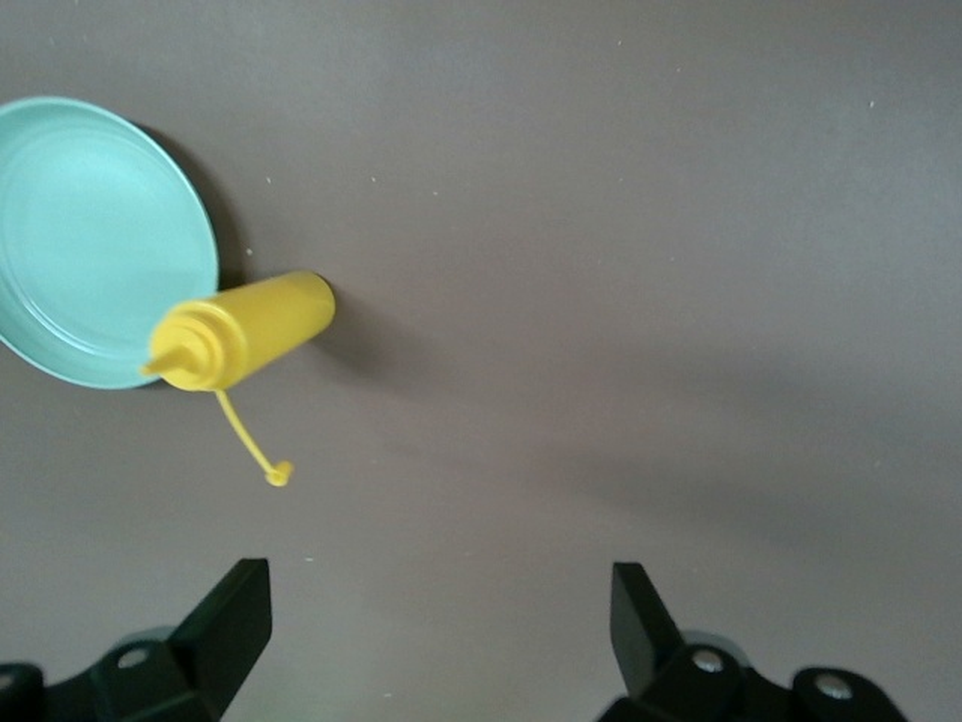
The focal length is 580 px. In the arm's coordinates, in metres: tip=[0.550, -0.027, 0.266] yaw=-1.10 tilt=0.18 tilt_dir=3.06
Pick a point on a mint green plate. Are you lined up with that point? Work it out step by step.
Mint green plate: pixel (105, 226)
Spot straight below the gripper: (499, 349)
Offset right in the image ≈ -0.282 m
Offset up in the image ≈ 0.091 m
Image right, in the arm's axes = (cos(yaw), sin(yaw)) = (cos(-1.10), sin(-1.10)) = (0.454, -0.891)
Image up, in the arm's axes = (-sin(yaw), cos(yaw)) = (0.891, 0.454)
Move = offset right * image right + offset up * image up = -0.282 * (0.454, -0.891) + 0.091 * (0.891, 0.454) = (-0.047, 0.293) m
New position = tip + move = (0.550, -0.027) + (-0.047, 0.293) = (0.503, 0.266) m
Distance to move = sqrt((-0.047)^2 + 0.293^2) = 0.297 m
Lined up (within 0.02 m)? 0.297 >= 0.02, so no
